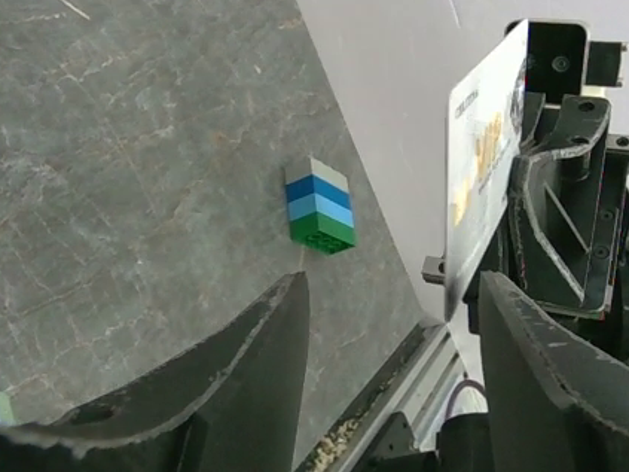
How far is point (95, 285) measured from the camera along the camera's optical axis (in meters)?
0.412

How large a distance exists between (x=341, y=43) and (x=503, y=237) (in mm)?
612

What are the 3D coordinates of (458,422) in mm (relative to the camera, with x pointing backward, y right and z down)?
(-522, 119, 152)

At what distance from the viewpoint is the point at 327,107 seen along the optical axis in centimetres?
74.5

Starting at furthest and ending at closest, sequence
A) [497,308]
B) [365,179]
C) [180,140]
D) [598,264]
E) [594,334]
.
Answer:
[365,179] > [180,140] > [594,334] > [598,264] > [497,308]

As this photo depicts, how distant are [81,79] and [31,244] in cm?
12.9

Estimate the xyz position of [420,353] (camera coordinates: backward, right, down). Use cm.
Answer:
(-74.6, 12.4, 13.6)

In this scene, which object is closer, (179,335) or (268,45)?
(179,335)

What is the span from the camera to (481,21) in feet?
2.306

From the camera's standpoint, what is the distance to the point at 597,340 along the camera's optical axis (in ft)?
1.107

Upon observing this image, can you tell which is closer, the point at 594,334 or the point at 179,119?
the point at 594,334

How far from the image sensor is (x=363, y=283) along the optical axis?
69.2 cm

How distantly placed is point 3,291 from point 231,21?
36.5 cm

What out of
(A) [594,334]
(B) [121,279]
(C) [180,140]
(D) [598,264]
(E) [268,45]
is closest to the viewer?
(D) [598,264]

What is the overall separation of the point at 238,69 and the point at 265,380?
551mm

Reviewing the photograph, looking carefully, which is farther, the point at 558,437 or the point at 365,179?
the point at 365,179

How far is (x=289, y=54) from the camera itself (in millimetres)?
711

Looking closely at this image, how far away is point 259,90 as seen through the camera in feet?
2.087

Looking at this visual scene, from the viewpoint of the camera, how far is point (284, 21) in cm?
72.6

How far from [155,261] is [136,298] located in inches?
1.29

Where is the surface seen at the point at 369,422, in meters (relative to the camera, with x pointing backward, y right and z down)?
(-0.614, 0.054, 0.175)

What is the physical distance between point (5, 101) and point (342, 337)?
353 mm

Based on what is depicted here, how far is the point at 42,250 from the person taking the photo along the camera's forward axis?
1.280 ft
